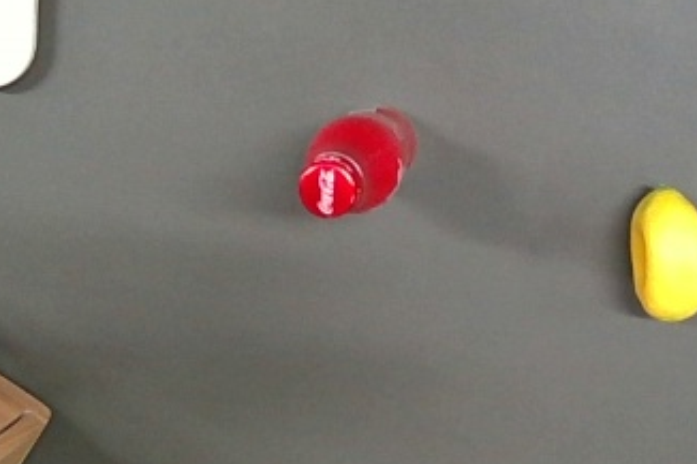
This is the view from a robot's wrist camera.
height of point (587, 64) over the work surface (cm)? 0.0
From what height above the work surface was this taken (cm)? 54.5
